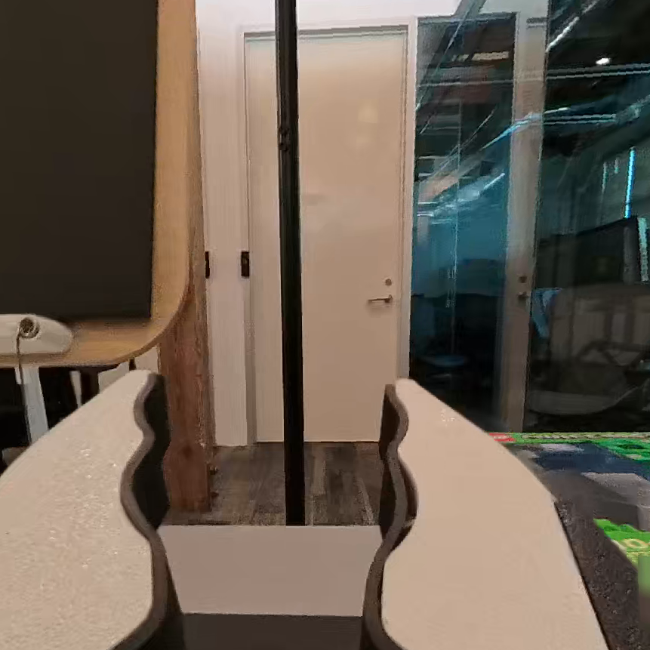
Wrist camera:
camera to the point at (642,260) distance pls
I need it in cm. Leave out the unit.

451

Figure out whether the point at (223,223) or the point at (494,518) is nearer the camera.

point at (494,518)

Pick the nearer of the point at (266,373) and the point at (140,350).

point at (140,350)

What's the depth to the point at (324,251)? I need it in cm. Leave out the unit.

383

the point at (318,416) further than 200 centimeters from cam

Yes.

Based on this photo, what's the distance between the point at (223,223) and the point at (266,373)? I need it in cm. Leave out the unit.

94

Between the point at (140,350) and the point at (324,251), how far is it? I need it in cm. Leave out the unit.

354

Could you tell me how far apart the point at (642,260) and the point at (494,518) really are? I need it in cm. Leave out the unit.

492

